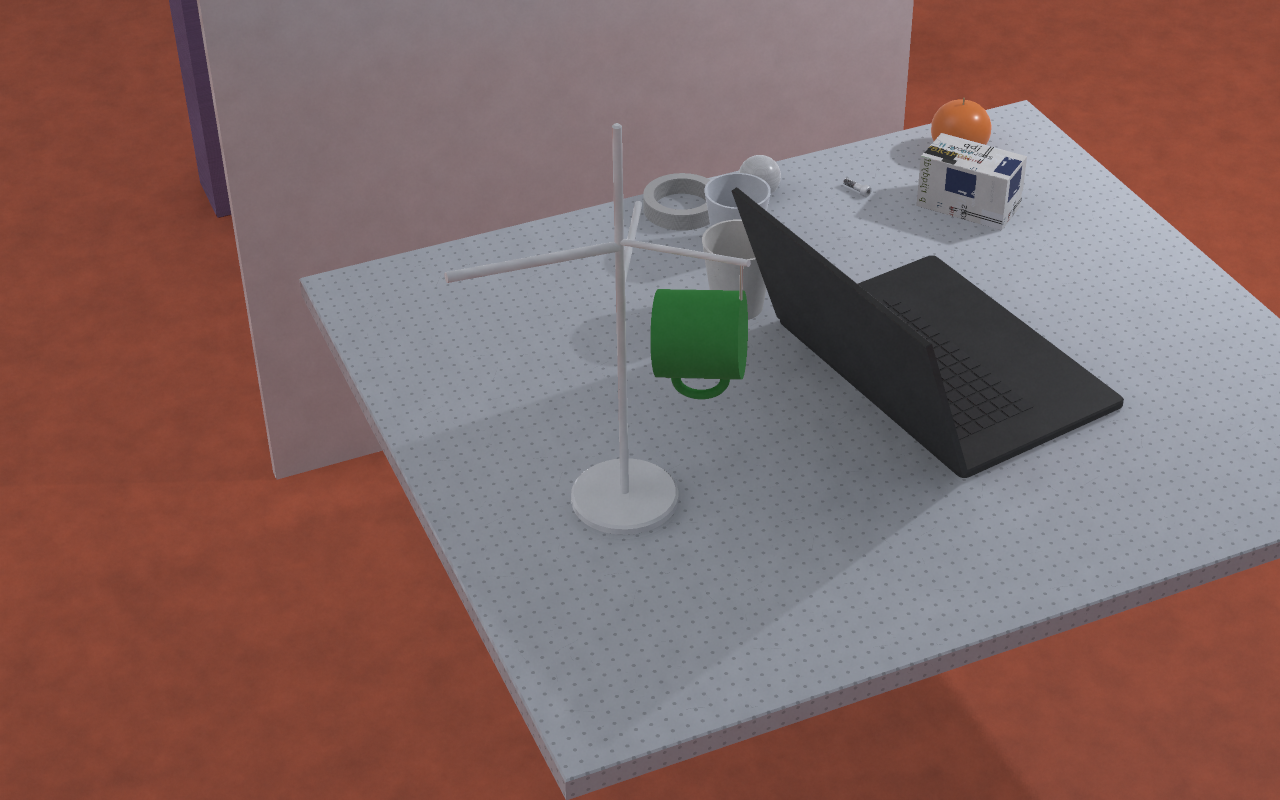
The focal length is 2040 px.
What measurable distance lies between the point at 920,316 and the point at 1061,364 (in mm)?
185

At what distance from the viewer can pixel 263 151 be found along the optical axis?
2.88m

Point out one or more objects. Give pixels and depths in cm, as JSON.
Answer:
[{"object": "laptop", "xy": [898, 367], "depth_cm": 223.2}, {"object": "bolt", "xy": [858, 187], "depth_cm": 273.8}]

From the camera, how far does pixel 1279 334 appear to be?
2488 millimetres

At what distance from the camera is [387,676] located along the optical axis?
2.89m

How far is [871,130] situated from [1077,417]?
1075mm

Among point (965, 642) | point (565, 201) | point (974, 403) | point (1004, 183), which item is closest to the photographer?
point (965, 642)

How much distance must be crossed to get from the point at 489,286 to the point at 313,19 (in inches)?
19.71

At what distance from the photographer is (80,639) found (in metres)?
2.96

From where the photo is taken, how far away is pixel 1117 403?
2.37 meters

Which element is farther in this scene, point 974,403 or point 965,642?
point 974,403

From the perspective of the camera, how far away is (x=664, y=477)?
2271 mm

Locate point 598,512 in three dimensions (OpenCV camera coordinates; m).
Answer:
(-0.045, 0.123, 2.226)

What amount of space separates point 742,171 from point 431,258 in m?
0.43

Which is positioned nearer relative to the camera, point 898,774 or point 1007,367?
point 1007,367

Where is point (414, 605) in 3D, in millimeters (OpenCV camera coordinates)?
(-332, 302, 3006)

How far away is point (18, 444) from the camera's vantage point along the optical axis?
3.31m

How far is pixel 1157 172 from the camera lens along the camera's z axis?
3.91m
